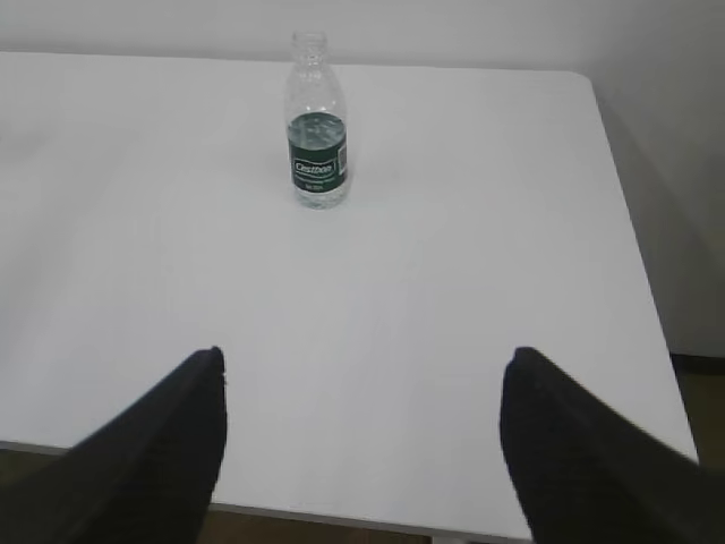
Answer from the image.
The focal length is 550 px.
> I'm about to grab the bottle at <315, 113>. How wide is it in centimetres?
5.6 centimeters, roughly.
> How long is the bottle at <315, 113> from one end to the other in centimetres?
My estimate is 16.9 centimeters.
